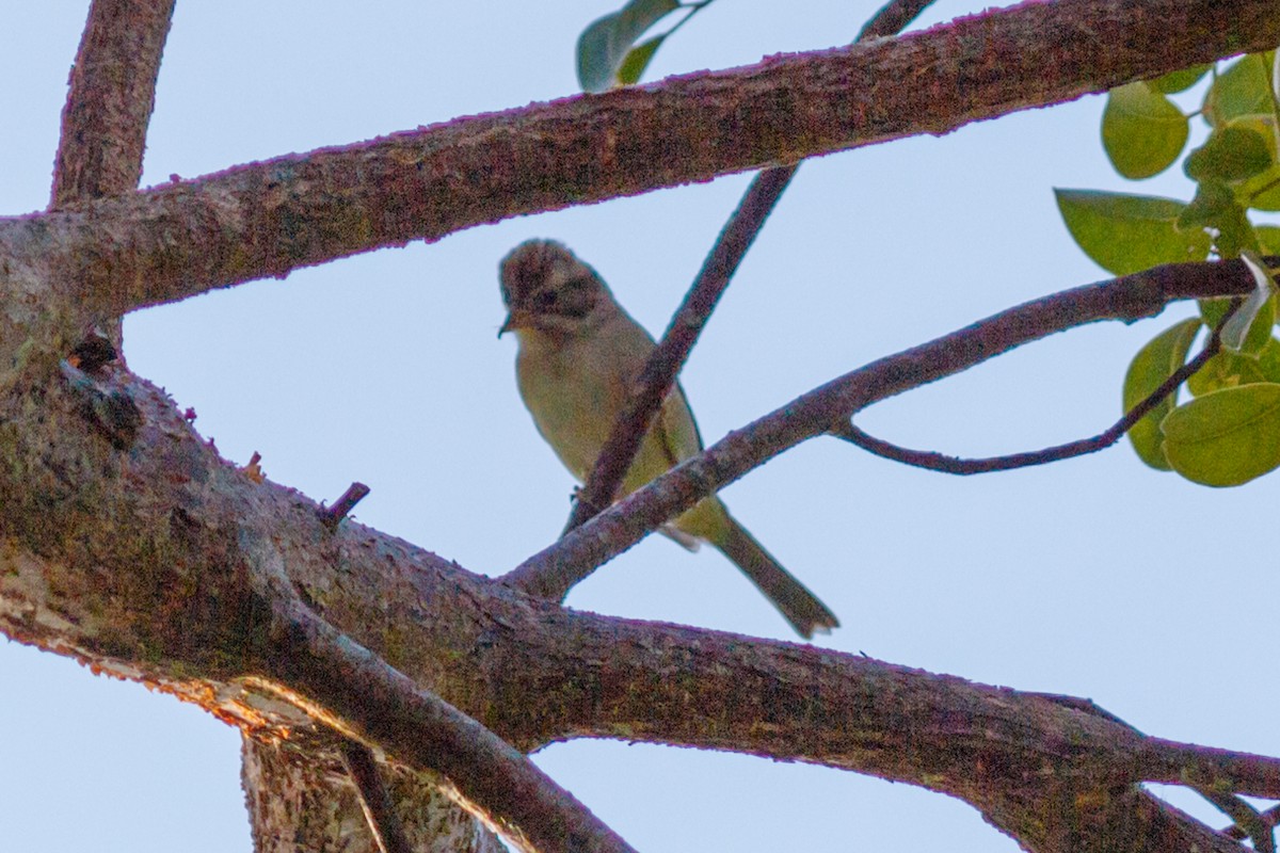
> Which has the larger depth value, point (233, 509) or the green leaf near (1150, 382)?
green leaf near (1150, 382)
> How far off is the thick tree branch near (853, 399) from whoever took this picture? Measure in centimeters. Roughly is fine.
58
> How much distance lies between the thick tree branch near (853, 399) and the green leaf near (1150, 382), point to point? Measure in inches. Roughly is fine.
3
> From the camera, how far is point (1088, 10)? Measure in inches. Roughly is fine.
19
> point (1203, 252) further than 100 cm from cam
no
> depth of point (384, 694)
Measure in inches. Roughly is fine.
18
